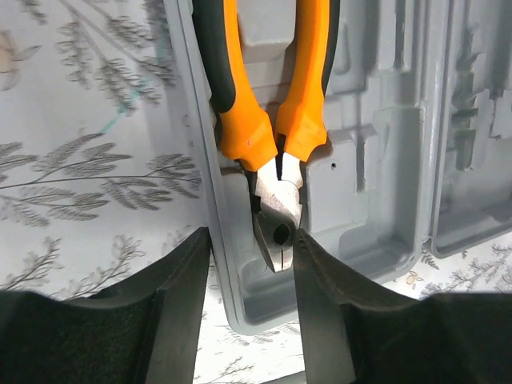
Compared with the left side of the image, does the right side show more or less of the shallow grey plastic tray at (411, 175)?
more
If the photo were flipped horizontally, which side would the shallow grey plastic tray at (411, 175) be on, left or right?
left
